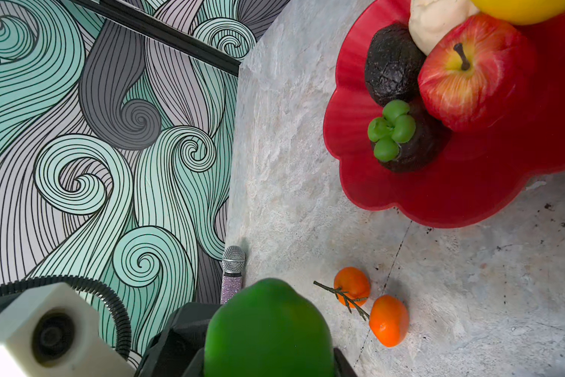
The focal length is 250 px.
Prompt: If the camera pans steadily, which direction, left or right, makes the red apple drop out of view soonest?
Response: left

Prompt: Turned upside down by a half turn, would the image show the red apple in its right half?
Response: no

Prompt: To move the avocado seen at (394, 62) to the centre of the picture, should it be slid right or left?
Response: left

